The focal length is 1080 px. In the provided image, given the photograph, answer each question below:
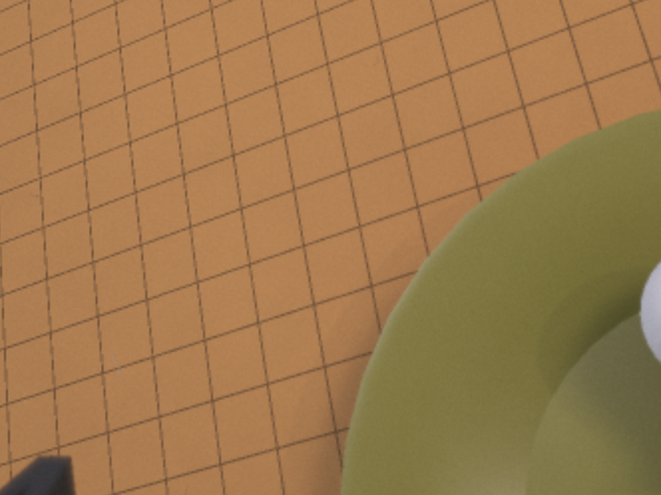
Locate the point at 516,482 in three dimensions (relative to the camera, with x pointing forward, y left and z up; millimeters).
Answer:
(201, -34, -43)

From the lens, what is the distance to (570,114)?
21.9cm

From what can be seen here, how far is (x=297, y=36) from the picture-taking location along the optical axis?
0.833 feet

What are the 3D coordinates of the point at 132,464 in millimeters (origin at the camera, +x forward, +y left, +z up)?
(244, 43, -47)

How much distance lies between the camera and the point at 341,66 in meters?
0.246

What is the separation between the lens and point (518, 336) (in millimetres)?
202

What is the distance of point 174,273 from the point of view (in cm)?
25.2

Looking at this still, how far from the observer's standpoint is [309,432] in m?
0.227

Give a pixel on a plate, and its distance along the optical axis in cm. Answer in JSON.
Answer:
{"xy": [594, 450], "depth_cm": 19.7}

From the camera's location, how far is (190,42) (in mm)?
268

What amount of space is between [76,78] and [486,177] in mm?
118

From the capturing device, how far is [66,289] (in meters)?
0.265
